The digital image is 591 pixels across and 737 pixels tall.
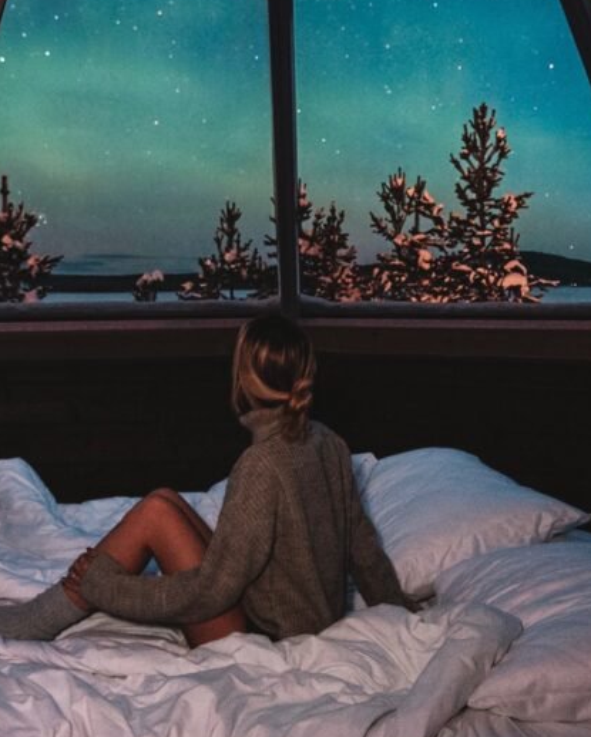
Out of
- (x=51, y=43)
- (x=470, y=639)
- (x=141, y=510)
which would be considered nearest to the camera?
(x=470, y=639)

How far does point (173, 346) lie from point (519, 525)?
217cm

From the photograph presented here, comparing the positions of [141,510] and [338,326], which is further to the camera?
[338,326]

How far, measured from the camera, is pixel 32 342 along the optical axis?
16.4 feet

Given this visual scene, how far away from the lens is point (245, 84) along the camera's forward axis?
15.8 ft

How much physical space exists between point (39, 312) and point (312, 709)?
3.23 m

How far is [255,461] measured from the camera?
2835 mm

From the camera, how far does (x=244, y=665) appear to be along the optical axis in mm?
2724

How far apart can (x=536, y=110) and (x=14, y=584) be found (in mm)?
2979

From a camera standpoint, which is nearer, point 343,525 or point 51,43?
point 343,525

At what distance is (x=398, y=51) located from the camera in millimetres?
4754

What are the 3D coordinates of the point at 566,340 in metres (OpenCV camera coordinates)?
(1.14, -0.12, 4.69)

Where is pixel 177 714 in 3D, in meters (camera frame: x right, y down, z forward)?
(-0.26, 0.75, 2.41)

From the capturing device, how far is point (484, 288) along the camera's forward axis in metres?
5.11

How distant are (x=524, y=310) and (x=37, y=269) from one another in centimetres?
231

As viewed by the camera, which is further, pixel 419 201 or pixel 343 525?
pixel 419 201

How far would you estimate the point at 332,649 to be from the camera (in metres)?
2.74

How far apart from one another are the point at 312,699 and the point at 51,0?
3.23m

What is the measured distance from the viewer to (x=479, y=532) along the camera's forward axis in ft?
11.4

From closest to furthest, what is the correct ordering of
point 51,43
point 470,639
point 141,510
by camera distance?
point 470,639, point 141,510, point 51,43

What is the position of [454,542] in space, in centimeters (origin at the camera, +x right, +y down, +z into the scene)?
(49, 54, 346)

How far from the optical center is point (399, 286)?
526 centimetres

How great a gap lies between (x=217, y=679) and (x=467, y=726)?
574mm
